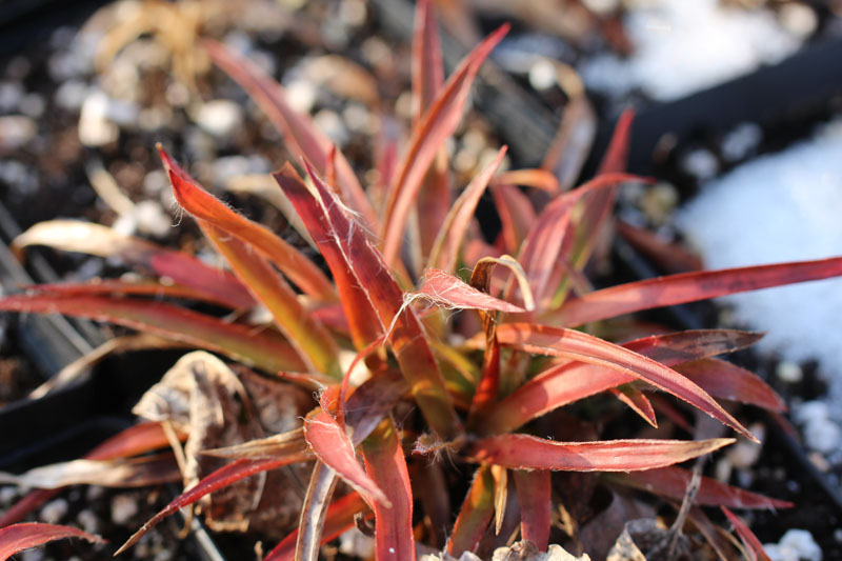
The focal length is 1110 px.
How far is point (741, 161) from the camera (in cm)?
27.0
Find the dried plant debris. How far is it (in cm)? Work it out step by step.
Position in the image: (228, 425)
Edges: (184, 356), (283, 531)
Apparent span = sqrt((283 - 184)^2 + (531 - 356)^2) = 201 px
Physical span ≈ 3.3 cm
Distance from the camera = focal length * physical span / apparent span = 1110 * 3.3 / 201 = 18.2 cm
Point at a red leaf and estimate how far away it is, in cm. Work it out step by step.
Position in the image: (392, 317)
Edges: (312, 174), (455, 435)
Apparent span = sqrt((455 - 312)^2 + (435 - 174)^2) = 298 px
Physical span ≈ 4.4 cm
Distance from the camera = focal length * physical span / apparent span = 1110 * 4.4 / 298 = 16.4 cm
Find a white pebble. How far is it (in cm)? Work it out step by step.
Position in the image: (96, 121)
Edges: (94, 92), (98, 145)
Apparent span = sqrt((98 - 94)^2 + (145 - 92)^2) = 53 px
Physical span ≈ 1.2 cm
Distance from the camera = focal length * physical span / apparent span = 1110 * 1.2 / 53 = 25.1 cm
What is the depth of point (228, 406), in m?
0.185
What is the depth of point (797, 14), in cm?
29.9
